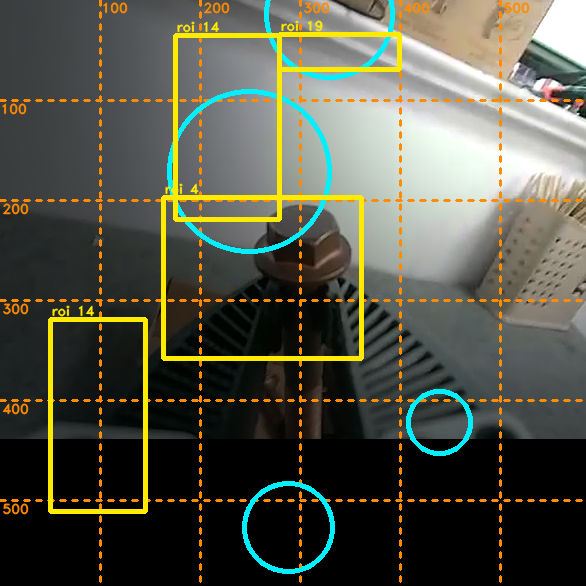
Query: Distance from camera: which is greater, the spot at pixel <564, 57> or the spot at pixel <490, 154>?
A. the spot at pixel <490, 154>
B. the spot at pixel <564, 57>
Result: B
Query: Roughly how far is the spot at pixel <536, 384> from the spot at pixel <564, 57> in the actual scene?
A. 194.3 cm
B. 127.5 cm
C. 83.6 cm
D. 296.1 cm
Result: C
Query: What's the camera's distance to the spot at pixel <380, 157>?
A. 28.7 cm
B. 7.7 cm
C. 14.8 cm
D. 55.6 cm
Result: D
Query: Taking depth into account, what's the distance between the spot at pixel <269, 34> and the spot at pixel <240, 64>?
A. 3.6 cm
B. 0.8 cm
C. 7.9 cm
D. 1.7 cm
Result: A
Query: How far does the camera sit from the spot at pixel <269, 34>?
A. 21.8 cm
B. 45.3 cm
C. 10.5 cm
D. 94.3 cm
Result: B
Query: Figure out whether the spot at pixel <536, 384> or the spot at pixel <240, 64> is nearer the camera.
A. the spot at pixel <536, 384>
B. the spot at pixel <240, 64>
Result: B
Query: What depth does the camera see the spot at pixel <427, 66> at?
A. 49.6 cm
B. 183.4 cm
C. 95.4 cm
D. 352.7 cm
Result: A
